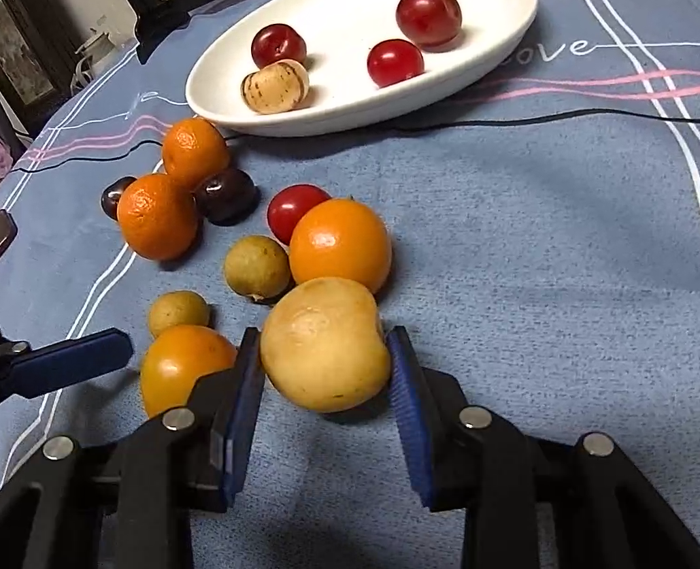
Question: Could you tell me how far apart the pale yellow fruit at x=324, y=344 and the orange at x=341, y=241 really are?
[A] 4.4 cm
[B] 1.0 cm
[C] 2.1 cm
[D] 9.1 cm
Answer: A

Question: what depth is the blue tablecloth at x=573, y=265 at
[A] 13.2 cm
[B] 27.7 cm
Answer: A

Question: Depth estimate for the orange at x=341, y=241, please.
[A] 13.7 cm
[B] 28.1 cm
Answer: A

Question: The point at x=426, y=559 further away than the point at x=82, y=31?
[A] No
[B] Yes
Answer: A

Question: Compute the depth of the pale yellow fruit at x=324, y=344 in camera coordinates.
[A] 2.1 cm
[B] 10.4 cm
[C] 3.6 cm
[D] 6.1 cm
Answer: B

